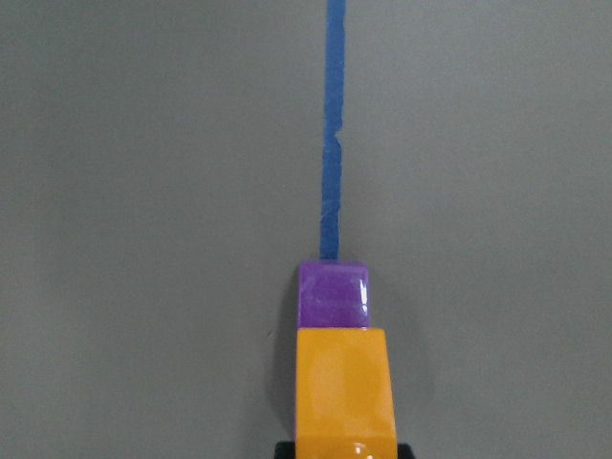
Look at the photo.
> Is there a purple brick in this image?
Yes.
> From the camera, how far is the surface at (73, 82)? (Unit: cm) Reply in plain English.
About 22.3 cm from the camera.
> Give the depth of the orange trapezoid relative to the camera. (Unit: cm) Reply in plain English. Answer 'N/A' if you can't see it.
Close to 15.1 cm.
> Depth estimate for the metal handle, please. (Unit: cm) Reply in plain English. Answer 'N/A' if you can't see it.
N/A
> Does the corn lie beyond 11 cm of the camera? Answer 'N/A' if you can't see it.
N/A
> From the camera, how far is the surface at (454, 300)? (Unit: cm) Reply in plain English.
Around 22.4 cm.
